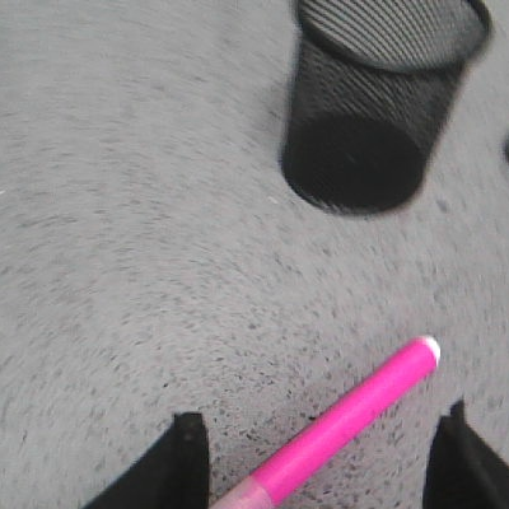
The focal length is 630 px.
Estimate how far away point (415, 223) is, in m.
0.329
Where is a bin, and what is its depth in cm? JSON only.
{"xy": [379, 94], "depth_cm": 26.0}
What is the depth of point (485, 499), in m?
0.086
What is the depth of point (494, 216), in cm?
33.7
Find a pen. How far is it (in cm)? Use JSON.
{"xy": [336, 440], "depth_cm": 24.7}
